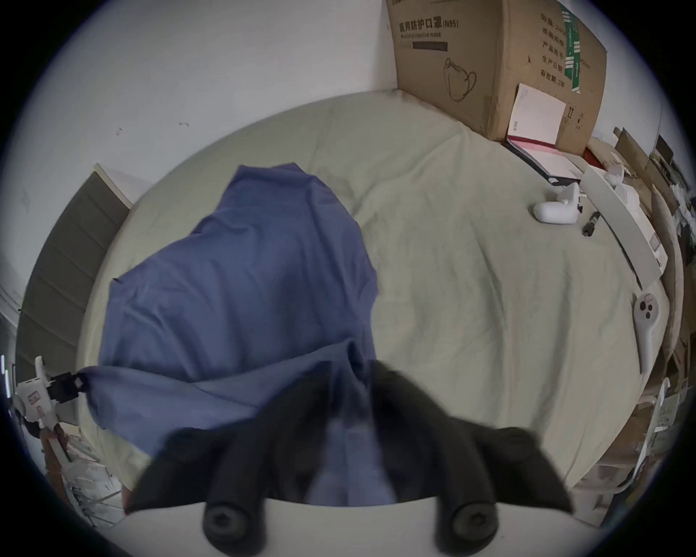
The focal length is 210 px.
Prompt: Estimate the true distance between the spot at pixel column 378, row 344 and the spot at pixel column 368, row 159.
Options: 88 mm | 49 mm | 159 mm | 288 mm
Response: 288 mm

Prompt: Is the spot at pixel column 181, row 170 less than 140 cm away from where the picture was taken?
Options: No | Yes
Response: Yes

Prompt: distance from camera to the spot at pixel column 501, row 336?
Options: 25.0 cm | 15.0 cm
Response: 15.0 cm

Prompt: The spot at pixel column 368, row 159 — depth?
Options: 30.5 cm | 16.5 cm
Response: 30.5 cm

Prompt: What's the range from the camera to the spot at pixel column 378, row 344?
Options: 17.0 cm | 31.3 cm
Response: 17.0 cm

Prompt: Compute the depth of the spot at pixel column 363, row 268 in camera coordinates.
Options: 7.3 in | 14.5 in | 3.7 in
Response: 7.3 in

